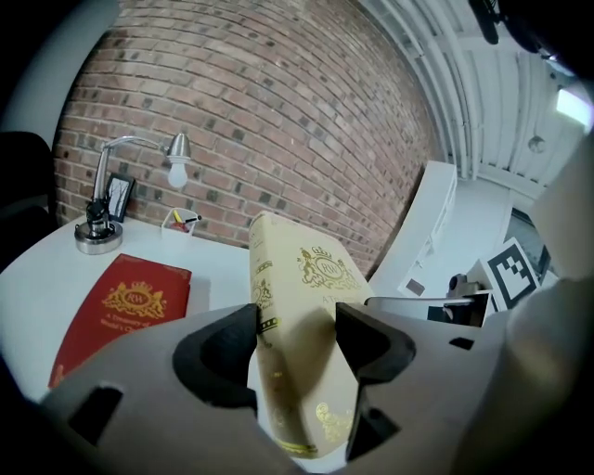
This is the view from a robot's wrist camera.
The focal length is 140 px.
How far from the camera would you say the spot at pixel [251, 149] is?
43.6 cm from the camera.

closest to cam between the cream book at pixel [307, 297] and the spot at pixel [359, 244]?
Should be the cream book at pixel [307, 297].

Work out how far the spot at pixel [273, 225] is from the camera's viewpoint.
The camera is 13.1 cm from the spot at pixel [273, 225].

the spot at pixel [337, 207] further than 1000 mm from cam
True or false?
false

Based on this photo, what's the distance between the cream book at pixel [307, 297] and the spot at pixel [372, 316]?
Approximately 5.1 cm.

